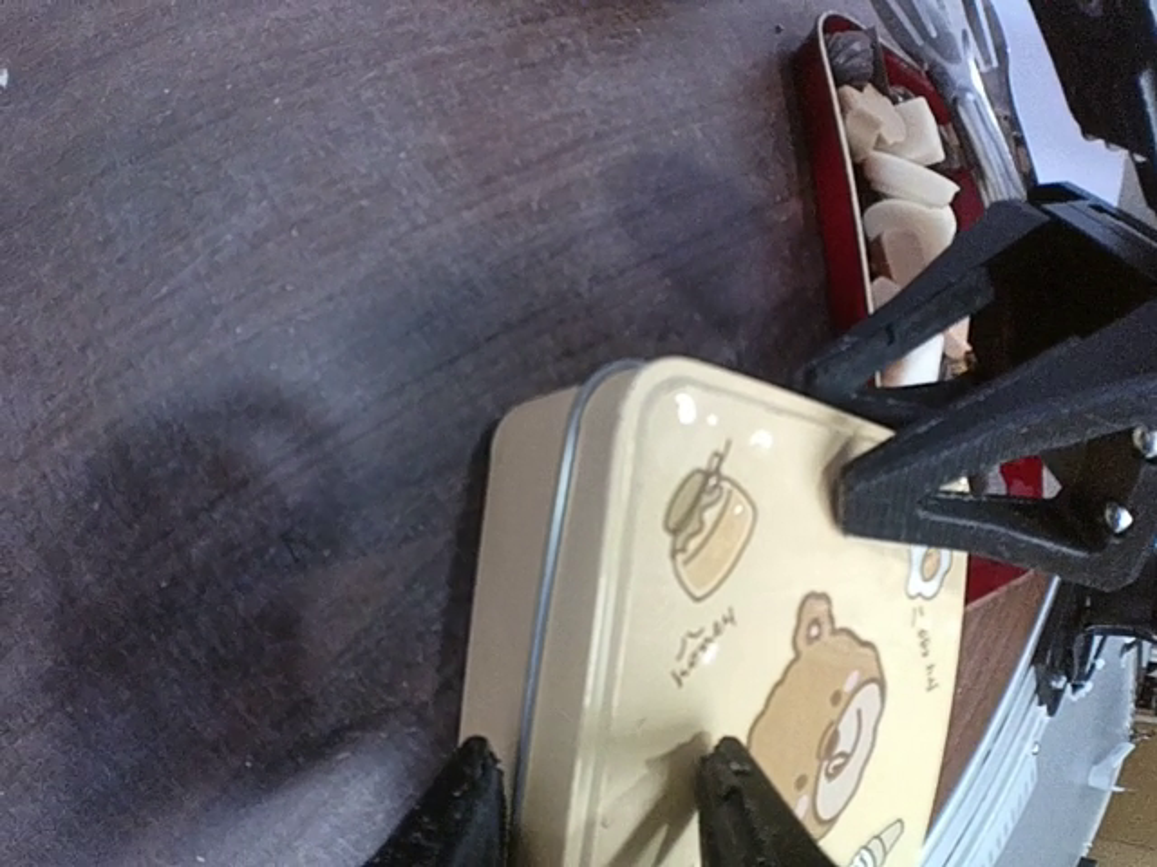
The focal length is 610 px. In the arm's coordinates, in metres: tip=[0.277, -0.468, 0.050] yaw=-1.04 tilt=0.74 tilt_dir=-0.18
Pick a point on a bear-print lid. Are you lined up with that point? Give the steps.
Bear-print lid: at (772, 631)
Going straight down, the gripper lands at: (601, 767)
Error right in the picture ≈ 0.029 m
Error up in the picture ≈ 0.022 m
Picture right, in the arm's axes = (cos(yaw), sin(yaw)) = (cos(-1.04), sin(-1.04)) = (0.506, -0.862)
Picture up, in the arm's axes = (-sin(yaw), cos(yaw)) = (0.862, 0.506)
Move = error right × picture right + error up × picture up = 0.029 × (0.506, -0.862) + 0.022 × (0.862, 0.506) = (0.034, -0.014) m
New position = tip + move = (0.277, -0.468) + (0.034, -0.014) = (0.311, -0.482) m
Length of the move = √(0.034² + (-0.014)²) = 0.037 m
Lined up (within 0.02 m)? 0.037 ≥ 0.02, so no
